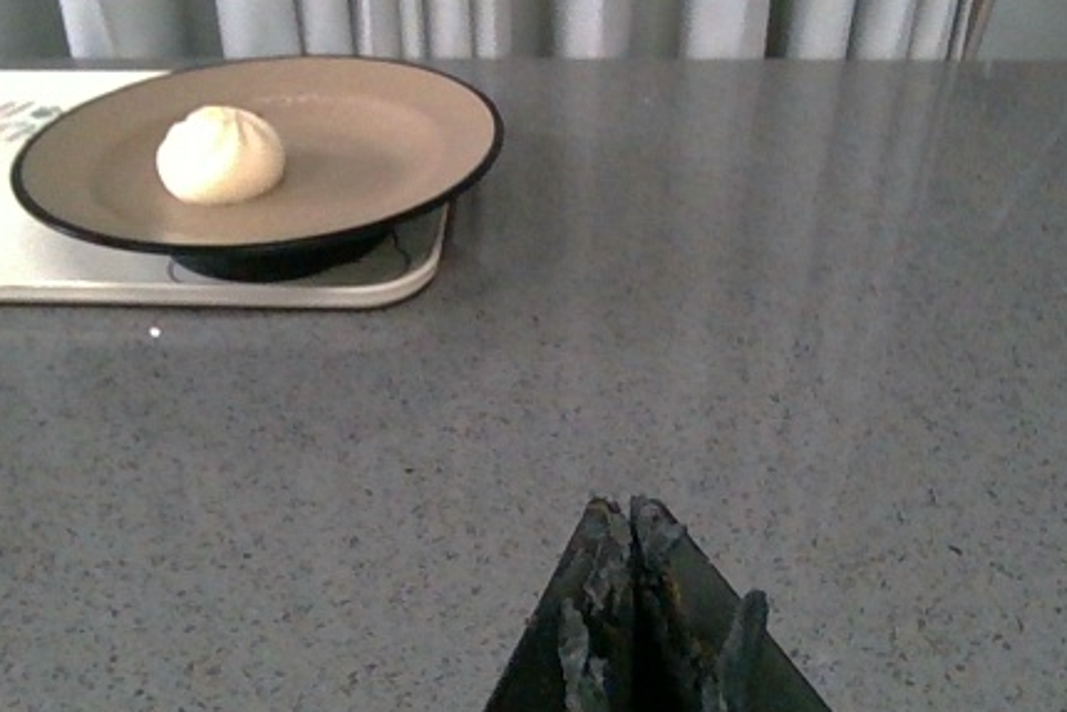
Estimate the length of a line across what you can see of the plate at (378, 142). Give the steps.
Real size ≈ 21.7 cm
Edge pixels: (12, 168), (496, 149)
Apparent size = √((496 − 12)² + (168 − 149)²) = 484 px
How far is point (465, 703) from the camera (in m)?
0.26
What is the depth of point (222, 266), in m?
0.44
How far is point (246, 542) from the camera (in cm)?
31.4
